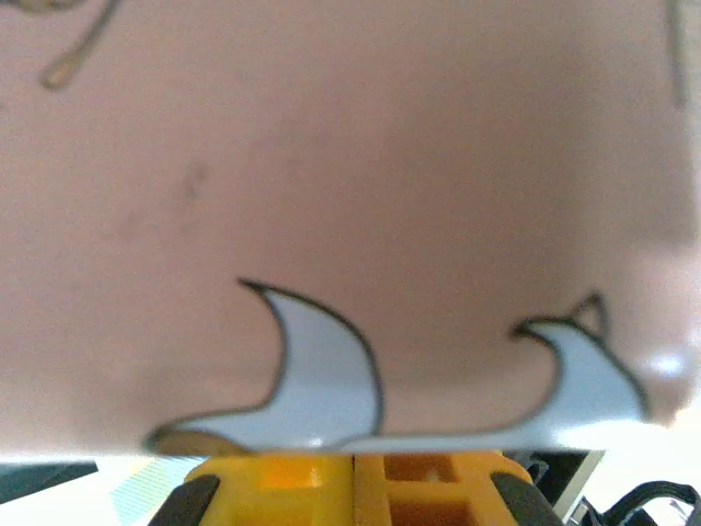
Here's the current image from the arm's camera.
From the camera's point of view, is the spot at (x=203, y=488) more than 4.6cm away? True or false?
True.

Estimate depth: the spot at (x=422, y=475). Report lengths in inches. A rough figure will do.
Around 3in.

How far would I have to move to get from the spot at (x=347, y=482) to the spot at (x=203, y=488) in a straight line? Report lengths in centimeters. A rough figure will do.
~2cm

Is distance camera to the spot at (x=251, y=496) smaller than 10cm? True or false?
True.

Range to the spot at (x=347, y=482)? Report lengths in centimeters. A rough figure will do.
6cm from the camera.

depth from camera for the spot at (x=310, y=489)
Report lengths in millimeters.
Close to 60mm.

